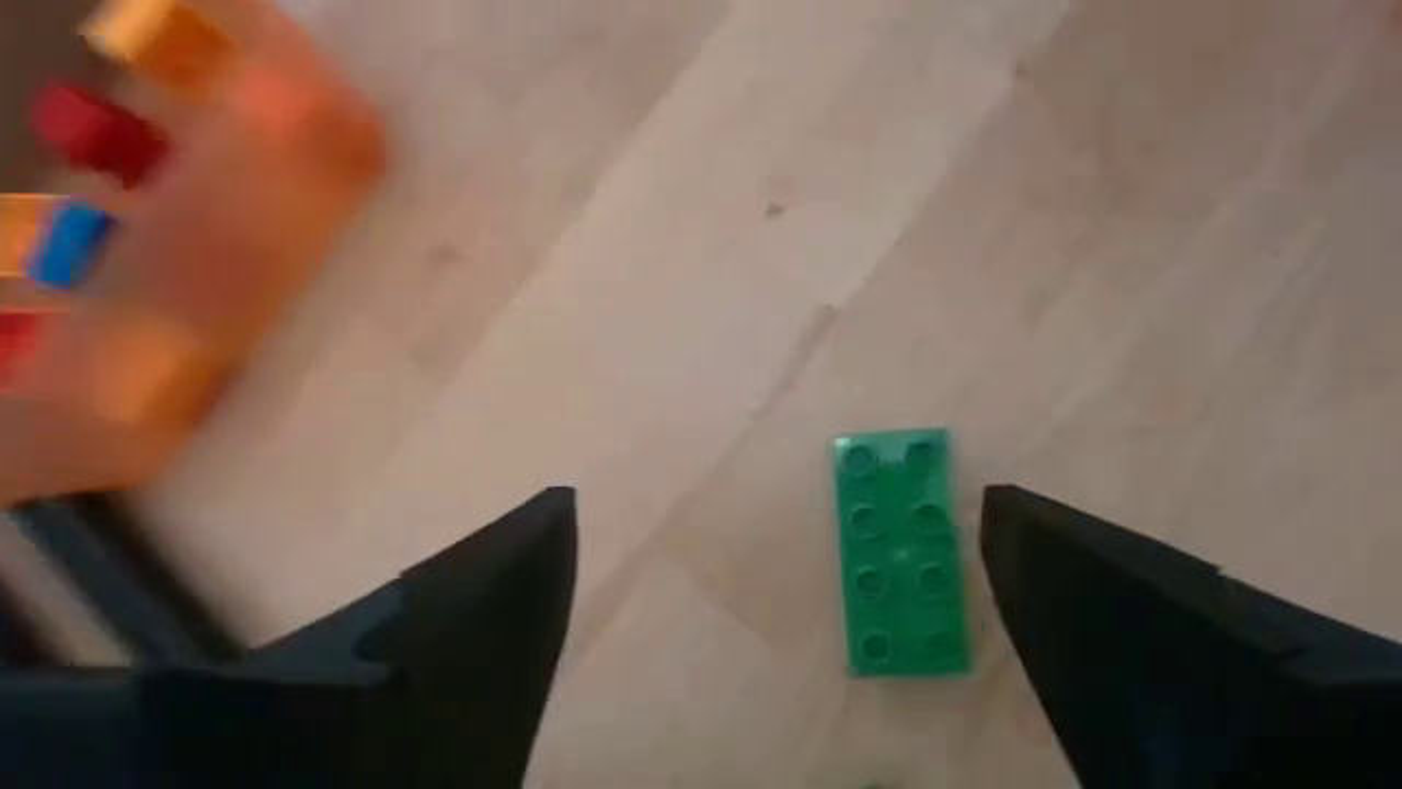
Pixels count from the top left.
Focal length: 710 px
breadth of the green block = 0.03 meters.
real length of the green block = 0.06 meters.
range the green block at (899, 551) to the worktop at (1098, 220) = 0.11 meters.
